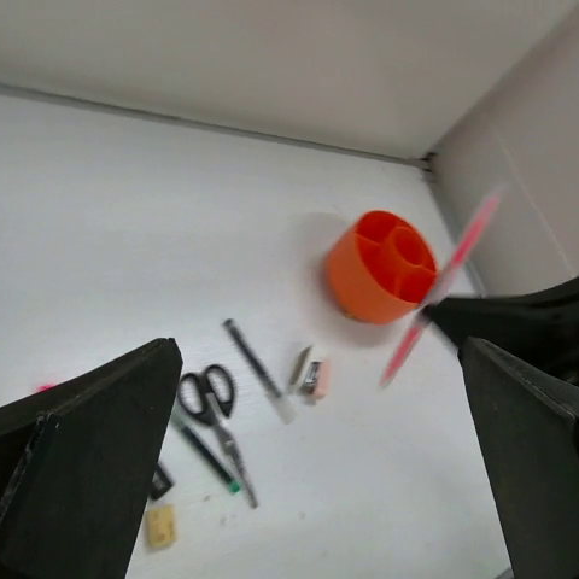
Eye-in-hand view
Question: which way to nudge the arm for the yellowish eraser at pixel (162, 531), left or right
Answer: left

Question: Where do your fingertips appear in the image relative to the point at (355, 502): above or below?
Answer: above

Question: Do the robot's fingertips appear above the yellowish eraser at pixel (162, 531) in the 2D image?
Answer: yes

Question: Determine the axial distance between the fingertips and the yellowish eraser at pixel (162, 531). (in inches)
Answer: 0.8

